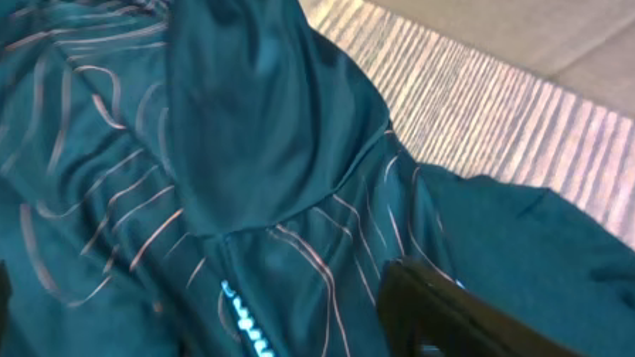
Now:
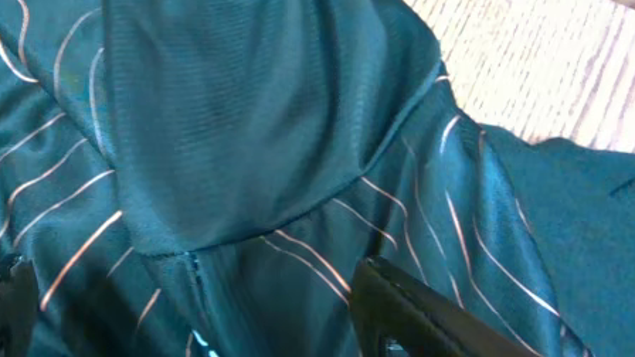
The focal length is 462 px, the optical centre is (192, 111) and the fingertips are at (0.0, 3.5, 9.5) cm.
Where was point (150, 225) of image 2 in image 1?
[199, 219]
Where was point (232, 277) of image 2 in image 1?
[249, 252]
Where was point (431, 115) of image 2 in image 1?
[378, 156]
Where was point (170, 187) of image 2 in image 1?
[211, 196]
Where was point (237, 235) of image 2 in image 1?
[252, 227]
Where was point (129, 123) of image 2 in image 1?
[185, 157]
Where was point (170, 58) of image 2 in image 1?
[210, 116]
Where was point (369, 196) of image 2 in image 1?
[337, 206]
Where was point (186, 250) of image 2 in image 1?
[220, 233]
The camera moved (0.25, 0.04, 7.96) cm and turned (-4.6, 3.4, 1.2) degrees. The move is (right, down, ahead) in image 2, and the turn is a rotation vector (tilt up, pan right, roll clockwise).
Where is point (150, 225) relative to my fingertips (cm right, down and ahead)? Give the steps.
Match in image 1: (199, 219)
Lens distortion: small
Corrected for the turn = (199, 219) rotated by (4.6, -3.4, -1.2) degrees = (174, 181)
Disparity in y = 181 - 225 = -44 px
Pixels from centre = 181 - 111 = 70 px
Depth = (focal length * move down - pixels from centre * move ahead) / disparity = (462 * 0.04 - 70 * 7.96) / (-44) = (18.48 - 557.2) / (-44) = -538.72 / (-44) = 12.2 cm
Right of the camera = (x - centre x) * depth / focal length = (150 - 192) * 12.2 / 462 = -1.1 cm
Down from the camera = (y - centre y) * depth / focal length = (225 - 111) * 12.2 / 462 = 3.0 cm
Offset = (right, down, depth) - fingertips = (-1.1, 3.0, 12.2) - (0.0, 3.5, 9.5) = (-1.1, -0.5, 2.7) cm
Would closing now pinch that exact spot? no
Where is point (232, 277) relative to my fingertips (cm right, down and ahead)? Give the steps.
Match in image 1: (249, 252)
Lens distortion: small
Corrected for the turn = (249, 252) rotated by (4.6, -3.4, -1.2) degrees = (223, 211)
Disparity in y = 211 - 277 = -66 px
Pixels from centre = 211 - 111 = 100 px
Depth = (focal length * move down - pixels from centre * move ahead) / disparity = (462 * 0.04 - 100 * 7.96) / (-66) = (18.48 - 796) / (-66) = -777.52 / (-66) = 11.8 cm
Right of the camera = (x - centre x) * depth / focal length = (232 - 192) * 11.8 / 462 = 1.0 cm
Down from the camera = (y - centre y) * depth / focal length = (277 - 111) * 11.8 / 462 = 4.2 cm
Offset = (right, down, depth) - fingertips = (1.0, 4.2, 11.8) - (0.0, 3.5, 9.5) = (1.0, 0.7, 2.3) cm
Would closing now pinch that exact spot? no
